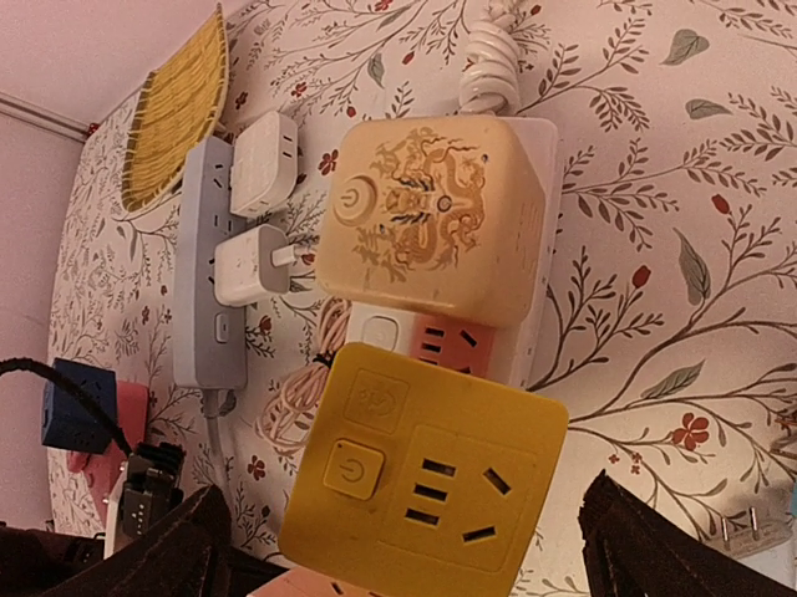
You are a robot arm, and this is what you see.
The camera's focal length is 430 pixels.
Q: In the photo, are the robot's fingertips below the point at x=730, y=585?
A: No.
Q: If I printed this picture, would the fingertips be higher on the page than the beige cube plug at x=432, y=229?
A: No.
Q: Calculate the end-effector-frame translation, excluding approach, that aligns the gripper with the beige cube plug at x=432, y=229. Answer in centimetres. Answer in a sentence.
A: Jog 0.7 centimeters right and 5.7 centimeters up.
